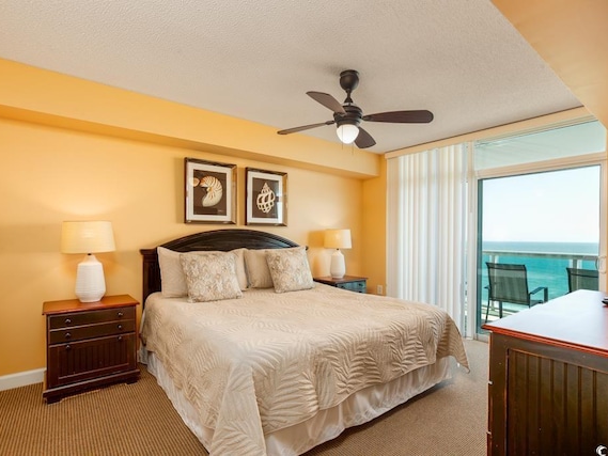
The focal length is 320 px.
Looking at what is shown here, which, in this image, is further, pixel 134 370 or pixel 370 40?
pixel 134 370

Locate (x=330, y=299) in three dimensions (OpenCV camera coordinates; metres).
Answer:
(0.25, 0.68, 3.10)

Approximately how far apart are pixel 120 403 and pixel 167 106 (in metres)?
2.64

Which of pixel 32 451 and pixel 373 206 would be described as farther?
pixel 373 206

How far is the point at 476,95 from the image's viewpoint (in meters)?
3.04

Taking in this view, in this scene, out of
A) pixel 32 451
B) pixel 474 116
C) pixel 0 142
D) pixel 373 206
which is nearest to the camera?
pixel 32 451

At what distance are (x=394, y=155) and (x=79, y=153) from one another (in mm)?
3967

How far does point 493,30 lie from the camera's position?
211cm

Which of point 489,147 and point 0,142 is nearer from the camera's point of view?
point 0,142

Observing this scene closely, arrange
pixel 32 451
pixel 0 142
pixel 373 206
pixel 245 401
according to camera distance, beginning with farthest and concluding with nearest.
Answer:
pixel 373 206, pixel 0 142, pixel 32 451, pixel 245 401

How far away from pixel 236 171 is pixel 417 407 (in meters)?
3.02

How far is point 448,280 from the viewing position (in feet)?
14.1

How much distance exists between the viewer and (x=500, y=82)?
2784 mm

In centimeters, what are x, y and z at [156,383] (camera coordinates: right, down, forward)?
(-127, 134, 277)

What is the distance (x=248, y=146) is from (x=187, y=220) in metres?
1.08

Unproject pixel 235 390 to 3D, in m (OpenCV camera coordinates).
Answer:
(-0.34, 0.80, 1.60)

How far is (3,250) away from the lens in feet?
8.66

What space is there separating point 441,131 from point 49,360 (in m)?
4.54

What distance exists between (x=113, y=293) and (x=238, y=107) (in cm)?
224

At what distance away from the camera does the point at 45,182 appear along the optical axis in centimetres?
281

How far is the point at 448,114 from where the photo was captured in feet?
11.5

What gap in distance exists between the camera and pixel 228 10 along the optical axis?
1.90 metres

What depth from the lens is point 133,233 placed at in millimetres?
3267
